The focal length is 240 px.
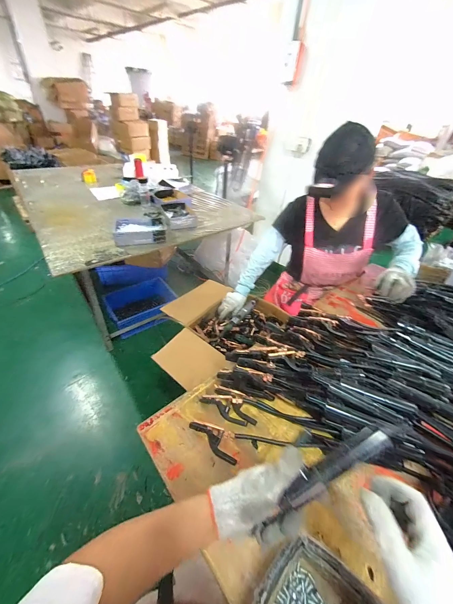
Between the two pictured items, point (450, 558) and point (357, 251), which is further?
point (357, 251)

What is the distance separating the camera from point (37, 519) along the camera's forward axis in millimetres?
1015

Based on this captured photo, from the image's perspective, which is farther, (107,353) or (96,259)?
(107,353)

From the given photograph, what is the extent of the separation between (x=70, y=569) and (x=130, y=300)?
191.8cm

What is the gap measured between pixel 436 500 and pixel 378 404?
16.7cm

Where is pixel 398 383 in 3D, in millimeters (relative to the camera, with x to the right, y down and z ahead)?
(411, 192, 611)

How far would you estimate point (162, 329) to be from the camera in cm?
172.3

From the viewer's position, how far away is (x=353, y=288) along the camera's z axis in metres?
1.066

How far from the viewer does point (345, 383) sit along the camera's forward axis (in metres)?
0.590

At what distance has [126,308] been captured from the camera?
2.011m

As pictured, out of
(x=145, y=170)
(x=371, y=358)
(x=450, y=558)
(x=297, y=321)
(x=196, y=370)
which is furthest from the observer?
(x=145, y=170)

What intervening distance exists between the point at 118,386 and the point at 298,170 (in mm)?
2200

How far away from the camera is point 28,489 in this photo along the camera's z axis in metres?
1.088

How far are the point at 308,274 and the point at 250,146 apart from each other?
5.672 ft

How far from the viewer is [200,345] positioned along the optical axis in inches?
37.16

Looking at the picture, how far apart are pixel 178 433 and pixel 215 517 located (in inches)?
9.88

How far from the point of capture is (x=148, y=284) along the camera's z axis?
2.141m

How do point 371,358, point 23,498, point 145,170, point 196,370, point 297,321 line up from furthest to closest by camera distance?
point 145,170, point 23,498, point 196,370, point 297,321, point 371,358

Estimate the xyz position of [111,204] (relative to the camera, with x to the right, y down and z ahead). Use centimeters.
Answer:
(-81.1, -68.9, 164.8)

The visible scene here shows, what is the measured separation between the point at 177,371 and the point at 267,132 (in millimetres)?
2185

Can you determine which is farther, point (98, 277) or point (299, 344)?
point (98, 277)

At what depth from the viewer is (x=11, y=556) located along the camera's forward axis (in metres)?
0.929

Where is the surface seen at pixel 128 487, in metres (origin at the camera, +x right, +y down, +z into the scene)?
(-0.448, 0.836, 1.141)
